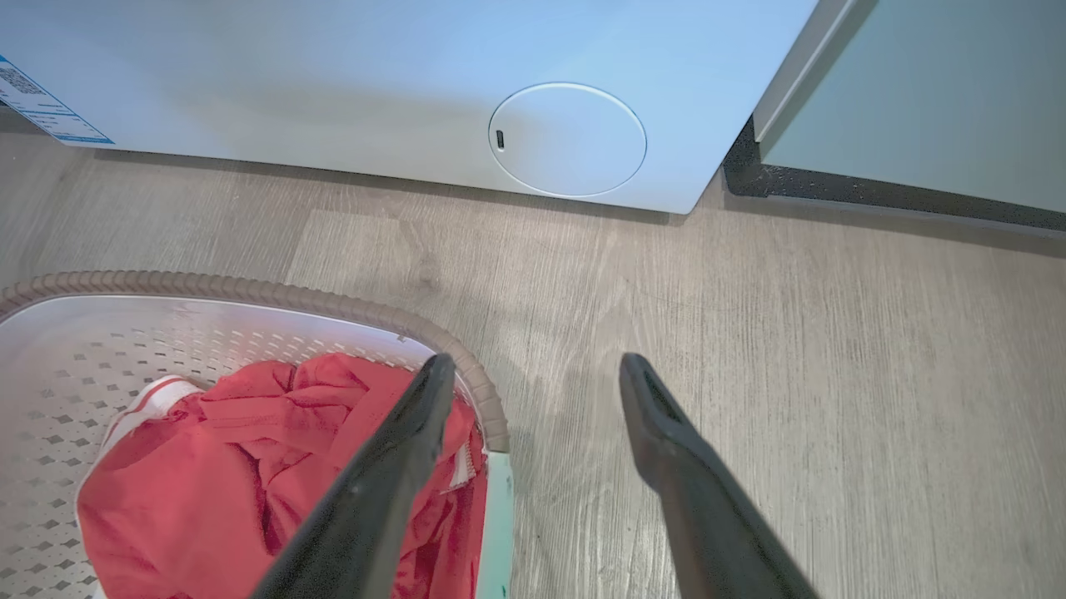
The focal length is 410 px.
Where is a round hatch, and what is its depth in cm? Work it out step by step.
Pixel: (565, 138)
Edge pixels: (490, 140), (646, 140)
Size in pixels = 646 - 490 = 156 px
True size ≈ 10.7 cm
Depth = focal length × true size / size in pixels = 410 × 10.7 / 156 = 28.1 cm
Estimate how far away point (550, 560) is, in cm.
28.5
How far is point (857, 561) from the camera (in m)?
0.282
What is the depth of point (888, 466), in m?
0.305
